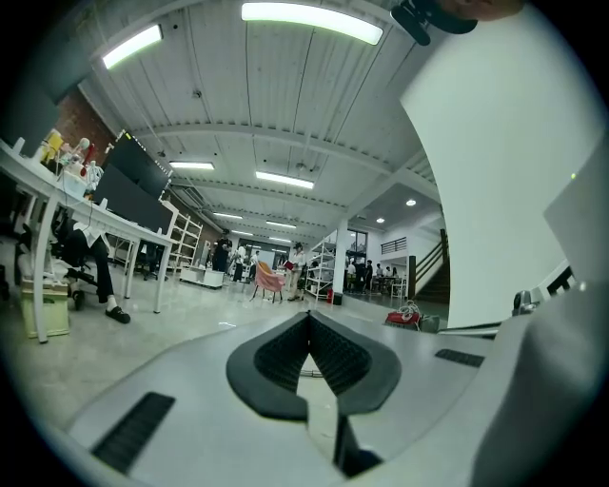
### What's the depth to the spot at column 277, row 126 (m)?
about 2.03 m

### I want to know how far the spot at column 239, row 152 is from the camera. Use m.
about 2.64 m

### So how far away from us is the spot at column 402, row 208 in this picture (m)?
about 3.73 m

